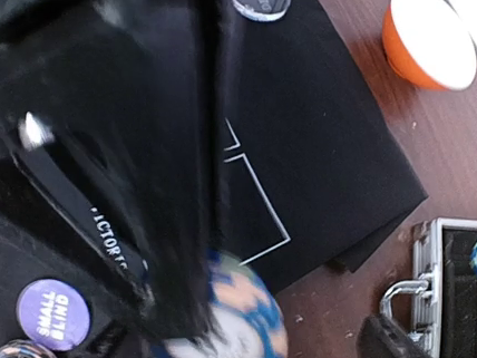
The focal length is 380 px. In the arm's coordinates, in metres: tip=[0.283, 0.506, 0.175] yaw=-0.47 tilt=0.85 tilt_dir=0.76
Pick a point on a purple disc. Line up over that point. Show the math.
Purple disc: pixel (52, 311)
Going straight down, the gripper lands at: (250, 339)
Offset right in the image ≈ -0.074 m
Offset up in the image ≈ -0.009 m (measured parallel to the ground, though from here the point appears above the landing spot)
Image right, in the arm's axes = (cos(yaw), sin(yaw)) = (cos(-0.47), sin(-0.47)) = (0.892, -0.453)
Image up, in the arm's axes = (-sin(yaw), cos(yaw)) = (0.453, 0.892)
Move = offset right · image right + offset up · image up = -0.074 · (0.892, -0.453) + (-0.009) · (0.453, 0.892) = (-0.070, 0.025) m
Goal = tip + move = (0.283, 0.506) + (-0.070, 0.025) = (0.213, 0.531) m
Length of the move = √((-0.070)² + 0.025²) = 0.074 m
Already lined up (within 0.02 m)? 0.074 ≥ 0.02, so no
